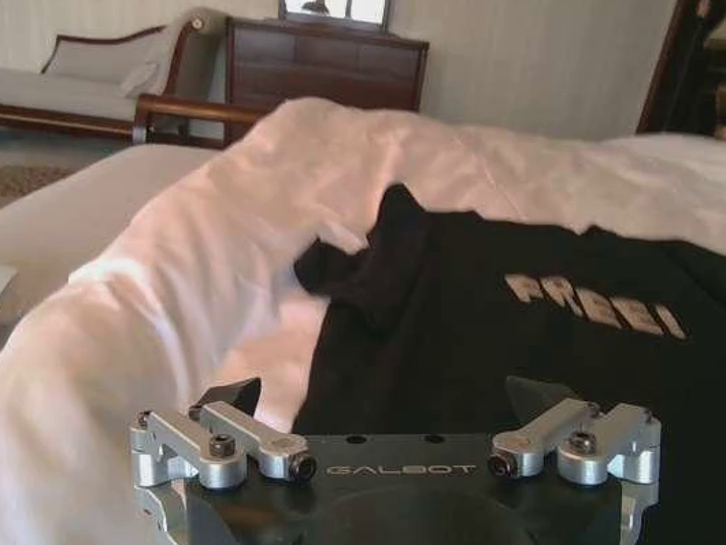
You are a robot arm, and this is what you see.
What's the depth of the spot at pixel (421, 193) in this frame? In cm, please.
81.5 centimetres.
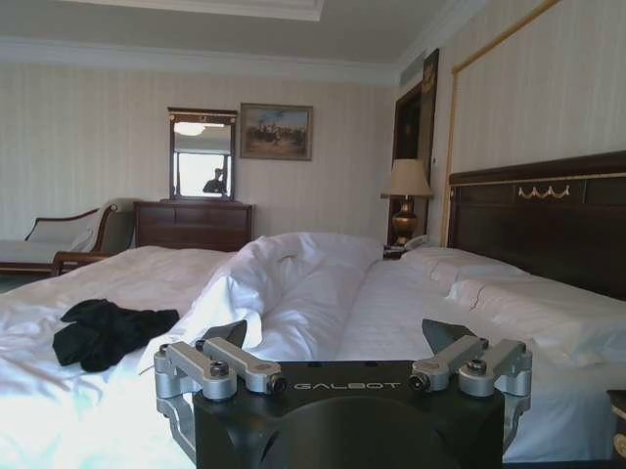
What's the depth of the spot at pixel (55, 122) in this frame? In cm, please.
409.2 centimetres.
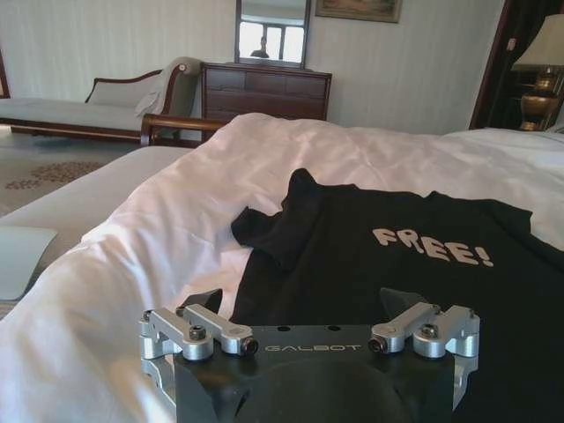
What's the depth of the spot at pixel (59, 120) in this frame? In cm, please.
296.0 centimetres.
